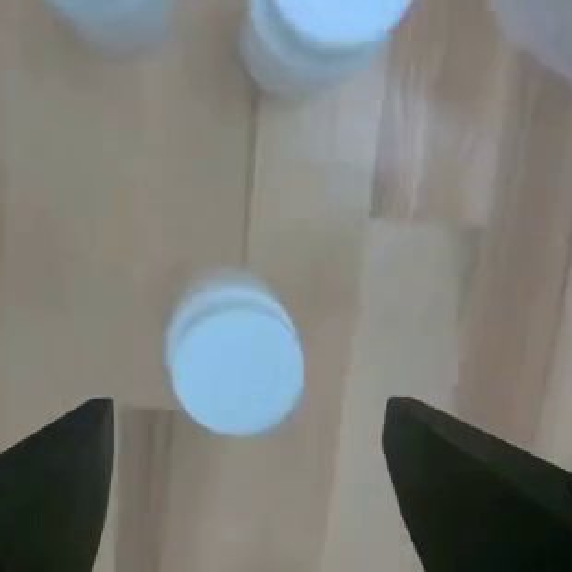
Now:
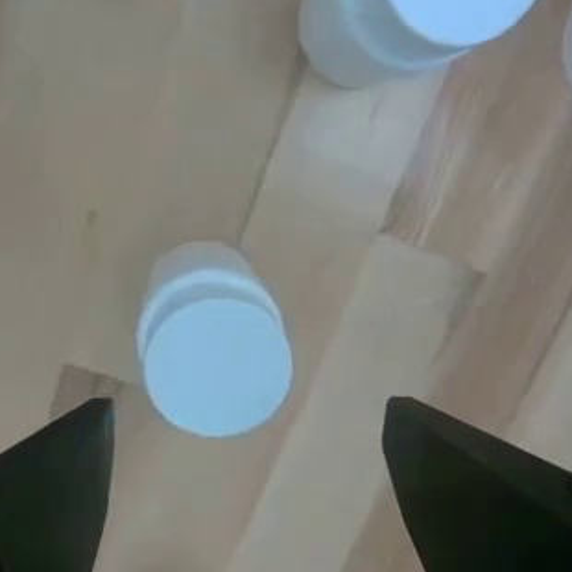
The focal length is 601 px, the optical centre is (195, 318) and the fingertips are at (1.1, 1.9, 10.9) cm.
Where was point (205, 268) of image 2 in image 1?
[210, 289]
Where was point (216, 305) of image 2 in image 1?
[222, 318]
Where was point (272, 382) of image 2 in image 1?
[283, 375]
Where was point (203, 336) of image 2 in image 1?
[216, 347]
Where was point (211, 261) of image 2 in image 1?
[215, 281]
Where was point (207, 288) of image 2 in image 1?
[212, 305]
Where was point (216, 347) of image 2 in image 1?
[230, 354]
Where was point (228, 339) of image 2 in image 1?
[238, 344]
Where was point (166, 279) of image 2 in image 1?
[181, 308]
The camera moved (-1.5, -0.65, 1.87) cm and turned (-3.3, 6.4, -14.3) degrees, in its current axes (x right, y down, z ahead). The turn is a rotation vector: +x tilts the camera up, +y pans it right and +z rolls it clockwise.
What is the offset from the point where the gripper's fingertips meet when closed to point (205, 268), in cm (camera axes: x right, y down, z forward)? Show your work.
Same point in image 1: (210, 289)
Lens distortion: small
With the camera's turn undone = (210, 289) rotated by (3.3, -6.4, 14.3) degrees = (154, 251)
Disparity in x = 154 − 205 = -51 px
Pixels from centre = 154 − 195 = -41 px
Depth = (focal length × move right − pixels from centre × move ahead) / disparity = (601 × (-1.5) − (-41) × 1.87) / (-51) = (-901.5 − (-76.67)) / (-51) = -824.83 / (-51) = 16.2 cm
Right of the camera = (x − centre x) × depth / focal length = (205 − 195) × 16.2 / 601 = 0.3 cm
Down from the camera = (y − centre y) × depth / focal length = (268 − 318) × 16.2 / 601 = -1.3 cm
From the fingertips = (right, down, depth) − fingertips = (0.3, -1.3, 16.2) − (1.1, 1.9, 10.9) = (-0.8, -3.2, 5.3) cm
Would the fingertips close on that exact spot? no
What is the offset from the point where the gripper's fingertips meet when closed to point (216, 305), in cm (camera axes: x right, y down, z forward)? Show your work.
Same point in image 1: (222, 318)
Lens distortion: small
With the camera's turn undone = (222, 318) rotated by (3.3, -6.4, 14.3) degrees = (159, 282)
Disparity in x = 159 − 216 = -57 px
Pixels from centre = 159 − 195 = -36 px
Depth = (focal length × move right − pixels from centre × move ahead) / disparity = (601 × (-1.5) − (-36) × 1.87) / (-57) = (-901.5 − (-67.32)) / (-57) = -834.18 / (-57) = 14.6 cm
Right of the camera = (x − centre x) × depth / focal length = (216 − 195) × 14.6 / 601 = 0.5 cm
Down from the camera = (y − centre y) × depth / focal length = (305 − 318) × 14.6 / 601 = -0.3 cm
From the fingertips = (right, down, depth) − fingertips = (0.5, -0.3, 14.6) − (1.1, 1.9, 10.9) = (-0.6, -2.2, 3.7) cm
Would the fingertips close on that exact spot? no
